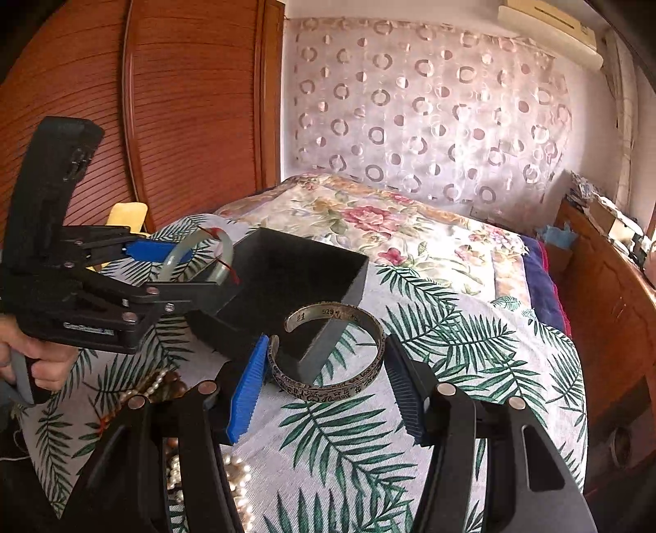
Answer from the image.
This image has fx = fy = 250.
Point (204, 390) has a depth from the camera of 7.2 centimeters.
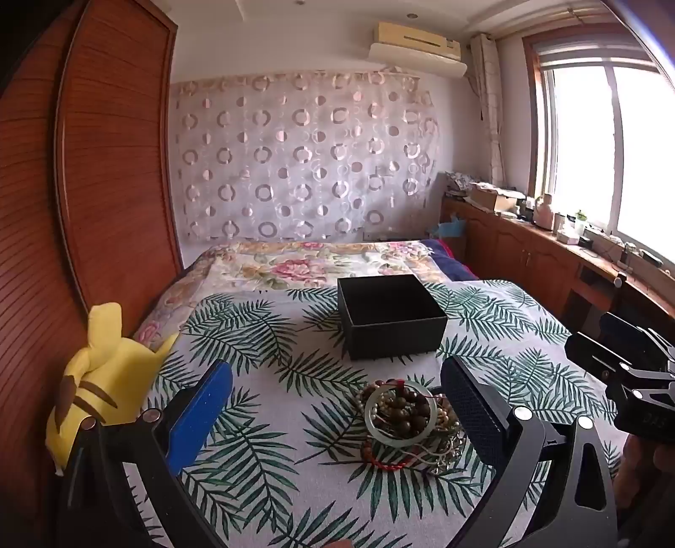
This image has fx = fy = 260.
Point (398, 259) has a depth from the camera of 138.1 centimeters.
